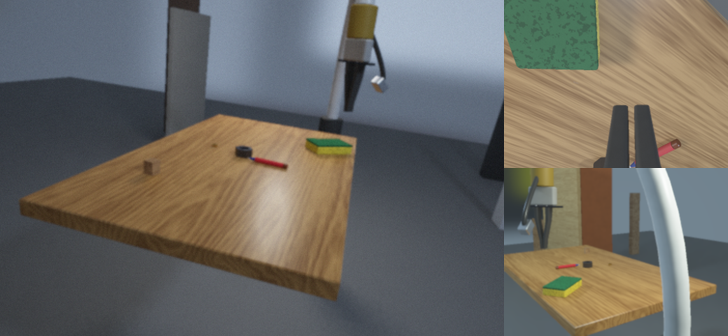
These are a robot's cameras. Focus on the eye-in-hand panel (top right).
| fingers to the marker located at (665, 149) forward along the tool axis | 4.3 inches |
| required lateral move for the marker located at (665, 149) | right |
